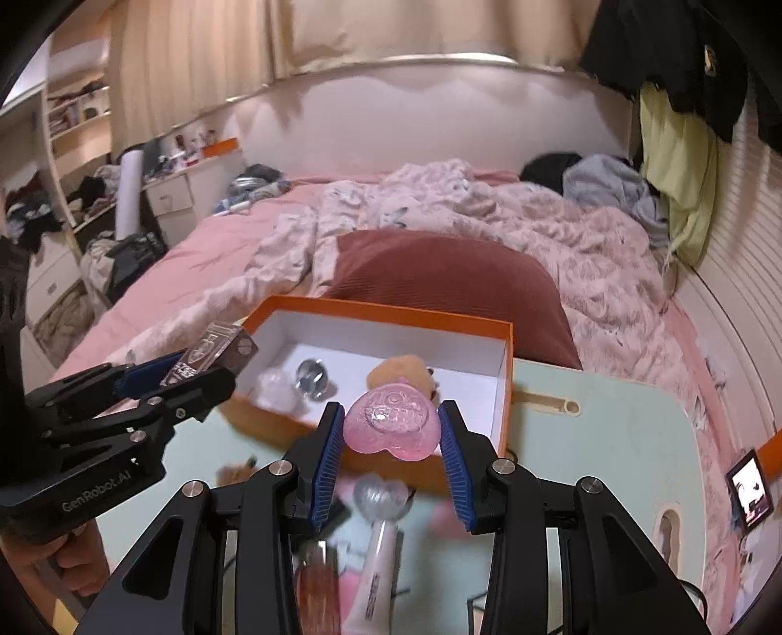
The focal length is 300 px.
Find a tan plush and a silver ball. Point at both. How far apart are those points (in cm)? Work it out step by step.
Tan plush: at (399, 371), depth ≈ 25.3 cm
Silver ball: at (313, 376), depth ≈ 26.2 cm
Difference across the image ≈ 7.7 cm
Depth difference = 26.2 - 25.3 = 0.9 cm
Total distance = sqrt(difference across the image^2 + depth difference^2) = sqrt(7.7^2 + 0.9^2) = 7.8 cm
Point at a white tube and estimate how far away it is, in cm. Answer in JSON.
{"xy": [377, 562], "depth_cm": 14.5}
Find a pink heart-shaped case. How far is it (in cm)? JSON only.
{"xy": [391, 423], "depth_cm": 11.2}
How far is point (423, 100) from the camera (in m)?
0.912
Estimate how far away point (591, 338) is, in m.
0.402
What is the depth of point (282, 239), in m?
0.630
